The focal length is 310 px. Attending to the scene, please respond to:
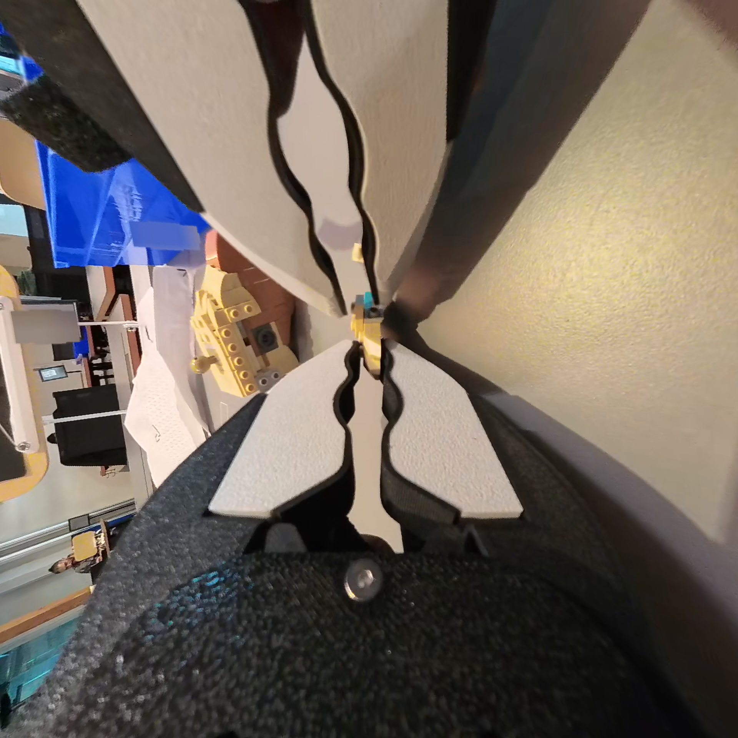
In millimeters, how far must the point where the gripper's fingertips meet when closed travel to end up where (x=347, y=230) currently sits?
64

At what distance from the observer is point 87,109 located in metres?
0.061

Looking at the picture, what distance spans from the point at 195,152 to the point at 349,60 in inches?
1.51

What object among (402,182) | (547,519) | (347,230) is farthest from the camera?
(347,230)

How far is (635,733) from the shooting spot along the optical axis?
0.036 meters

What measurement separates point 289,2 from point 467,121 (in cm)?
6.4

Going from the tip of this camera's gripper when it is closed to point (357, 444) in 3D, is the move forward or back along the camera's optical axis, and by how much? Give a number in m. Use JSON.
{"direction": "forward", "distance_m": 0.031}

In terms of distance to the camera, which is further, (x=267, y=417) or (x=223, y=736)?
(x=267, y=417)

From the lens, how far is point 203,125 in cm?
6.7

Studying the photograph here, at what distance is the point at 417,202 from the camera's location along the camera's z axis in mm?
87

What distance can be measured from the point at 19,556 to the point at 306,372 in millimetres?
7600

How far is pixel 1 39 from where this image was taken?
1688mm

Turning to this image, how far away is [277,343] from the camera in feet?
0.635

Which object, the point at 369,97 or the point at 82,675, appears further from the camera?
the point at 369,97

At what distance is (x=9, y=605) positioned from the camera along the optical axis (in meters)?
4.631

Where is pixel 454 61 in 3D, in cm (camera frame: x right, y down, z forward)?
(1.9, -6.6, 6.7)

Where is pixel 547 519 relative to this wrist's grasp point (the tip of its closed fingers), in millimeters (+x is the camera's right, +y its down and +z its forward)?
(36, 41, -81)

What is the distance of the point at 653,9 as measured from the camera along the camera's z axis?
0.249 ft

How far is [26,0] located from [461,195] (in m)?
0.112

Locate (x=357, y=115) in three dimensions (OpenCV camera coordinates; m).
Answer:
(-0.003, -0.058, 0.070)

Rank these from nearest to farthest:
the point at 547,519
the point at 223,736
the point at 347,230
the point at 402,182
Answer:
the point at 223,736 → the point at 547,519 → the point at 402,182 → the point at 347,230

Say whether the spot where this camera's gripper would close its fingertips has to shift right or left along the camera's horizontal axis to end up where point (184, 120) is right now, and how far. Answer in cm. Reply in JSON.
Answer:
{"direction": "left", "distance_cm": 3.8}

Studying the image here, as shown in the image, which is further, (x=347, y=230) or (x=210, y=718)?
(x=347, y=230)

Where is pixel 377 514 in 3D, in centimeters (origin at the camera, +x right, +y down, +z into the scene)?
(0.5, 8.0, 16.9)

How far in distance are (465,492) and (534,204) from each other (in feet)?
0.300

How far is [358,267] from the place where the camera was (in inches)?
6.22

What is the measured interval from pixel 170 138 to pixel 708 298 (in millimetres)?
130
